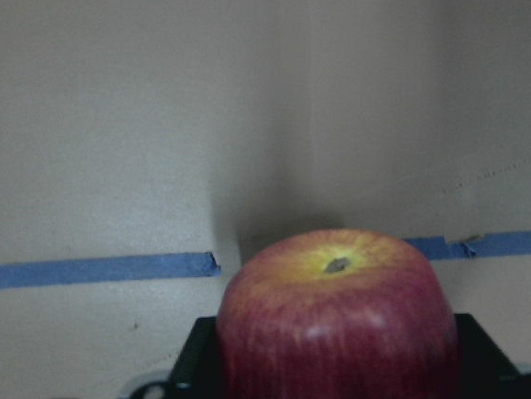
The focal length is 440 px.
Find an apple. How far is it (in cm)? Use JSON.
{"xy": [333, 313], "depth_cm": 11.6}
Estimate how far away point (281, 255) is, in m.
0.14
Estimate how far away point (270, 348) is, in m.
0.11
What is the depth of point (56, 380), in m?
0.17
